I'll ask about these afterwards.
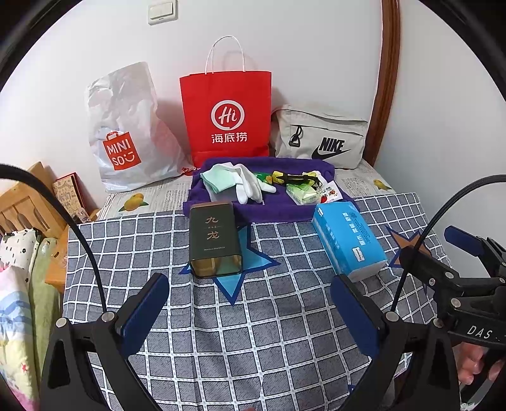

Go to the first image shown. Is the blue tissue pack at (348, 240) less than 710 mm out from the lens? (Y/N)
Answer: Y
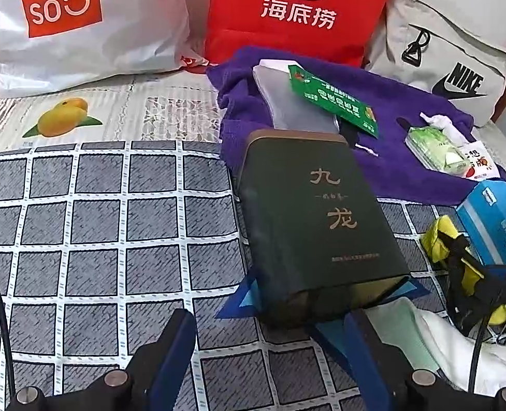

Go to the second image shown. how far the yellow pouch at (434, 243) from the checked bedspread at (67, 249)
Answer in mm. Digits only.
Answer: 294
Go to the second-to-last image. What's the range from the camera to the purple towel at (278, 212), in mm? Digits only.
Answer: 383
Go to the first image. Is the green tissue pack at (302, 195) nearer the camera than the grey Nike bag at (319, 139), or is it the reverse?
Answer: green tissue pack
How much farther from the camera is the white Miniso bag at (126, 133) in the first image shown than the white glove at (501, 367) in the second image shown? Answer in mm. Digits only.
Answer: 183
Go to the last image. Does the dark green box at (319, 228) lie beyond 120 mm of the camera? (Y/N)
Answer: Y
